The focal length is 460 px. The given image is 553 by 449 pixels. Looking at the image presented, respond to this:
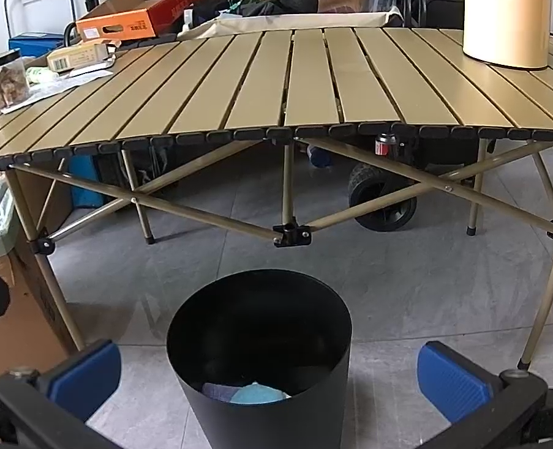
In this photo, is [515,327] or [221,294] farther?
[515,327]

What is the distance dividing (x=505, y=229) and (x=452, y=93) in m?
0.717

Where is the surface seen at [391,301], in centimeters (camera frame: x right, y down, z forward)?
(23.7, 16.0, 91.5)

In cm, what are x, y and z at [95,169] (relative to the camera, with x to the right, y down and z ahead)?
(-53.9, -16.5, 127.7)

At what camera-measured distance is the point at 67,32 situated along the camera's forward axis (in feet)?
3.277

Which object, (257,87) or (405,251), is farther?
(405,251)

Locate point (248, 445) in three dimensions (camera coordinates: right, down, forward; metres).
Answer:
(-0.033, 0.258, 0.488)

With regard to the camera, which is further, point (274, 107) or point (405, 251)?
point (405, 251)

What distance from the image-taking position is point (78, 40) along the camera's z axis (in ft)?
3.354

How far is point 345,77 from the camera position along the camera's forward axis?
0.565 metres

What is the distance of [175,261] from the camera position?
1098 millimetres

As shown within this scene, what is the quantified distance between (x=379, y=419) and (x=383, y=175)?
560 millimetres

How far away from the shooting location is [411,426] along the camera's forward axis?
0.667m

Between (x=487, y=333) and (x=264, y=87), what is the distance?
0.631 metres

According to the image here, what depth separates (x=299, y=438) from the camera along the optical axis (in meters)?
0.488

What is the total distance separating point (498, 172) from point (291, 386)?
3.292 ft

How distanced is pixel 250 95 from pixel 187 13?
649 mm

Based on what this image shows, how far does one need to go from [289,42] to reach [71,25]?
0.615 m

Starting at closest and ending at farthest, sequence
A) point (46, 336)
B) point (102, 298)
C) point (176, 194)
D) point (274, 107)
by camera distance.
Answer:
point (274, 107)
point (46, 336)
point (102, 298)
point (176, 194)

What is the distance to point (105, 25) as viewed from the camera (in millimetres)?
957

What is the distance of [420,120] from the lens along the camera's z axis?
0.426 meters

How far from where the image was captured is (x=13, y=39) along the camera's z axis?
131.7 centimetres

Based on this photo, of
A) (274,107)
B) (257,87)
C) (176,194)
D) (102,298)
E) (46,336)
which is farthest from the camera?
(176,194)
